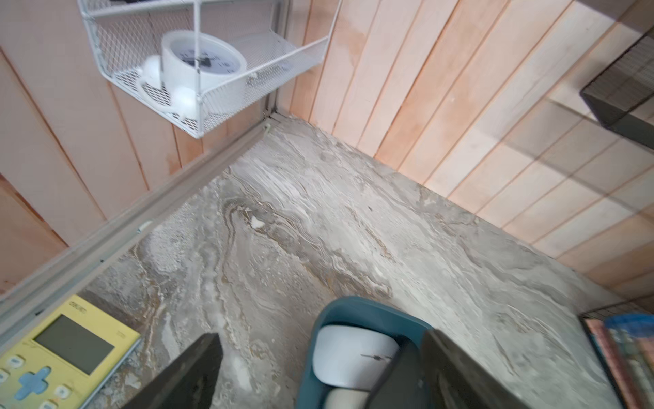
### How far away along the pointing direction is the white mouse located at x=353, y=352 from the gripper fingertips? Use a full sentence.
Ignoring sideways offset, the white mouse located at x=353, y=352 is ahead of the fingertips along the gripper's axis by 9.9 centimetres.

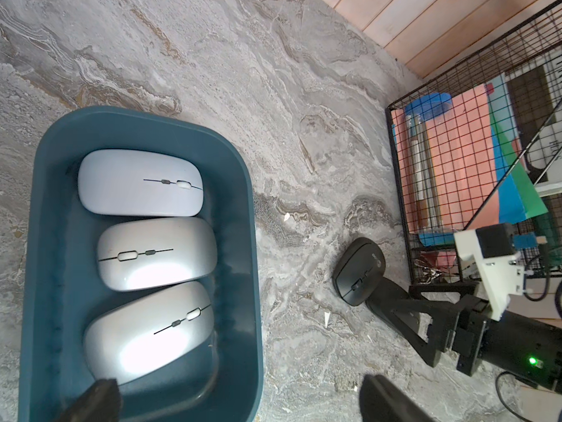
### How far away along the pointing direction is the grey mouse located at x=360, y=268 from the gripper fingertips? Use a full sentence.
Ignoring sideways offset, the grey mouse located at x=360, y=268 is ahead of the fingertips along the gripper's axis by 24.1 centimetres.

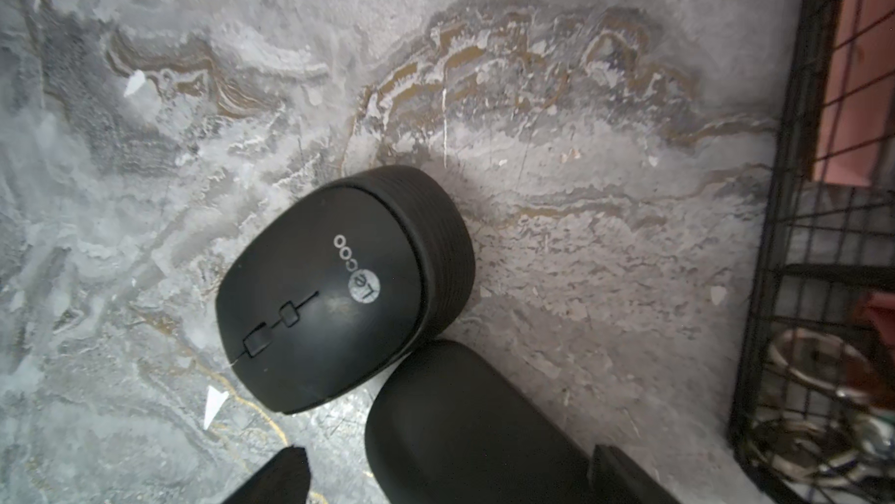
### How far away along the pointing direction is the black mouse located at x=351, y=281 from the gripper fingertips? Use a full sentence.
Ignoring sideways offset, the black mouse located at x=351, y=281 is ahead of the fingertips along the gripper's axis by 2.2 centimetres.

